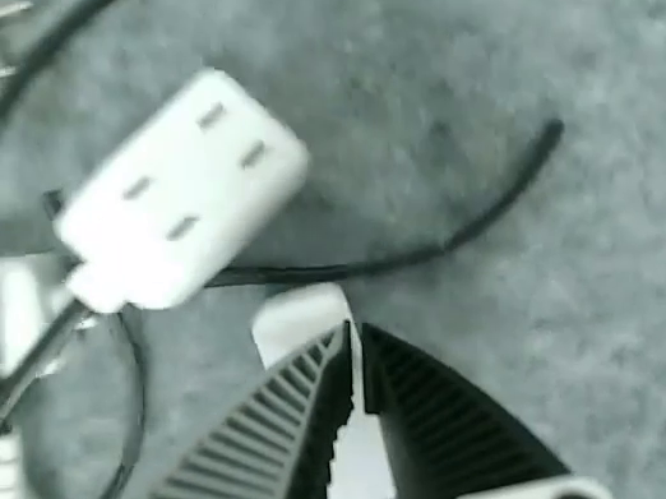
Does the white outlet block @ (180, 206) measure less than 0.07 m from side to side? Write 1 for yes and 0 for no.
1
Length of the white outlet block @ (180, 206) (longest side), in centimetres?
5.3 cm
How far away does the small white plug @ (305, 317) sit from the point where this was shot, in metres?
0.129 m
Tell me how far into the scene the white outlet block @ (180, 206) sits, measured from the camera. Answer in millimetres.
113 mm
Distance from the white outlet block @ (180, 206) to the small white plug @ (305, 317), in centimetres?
3.6 cm
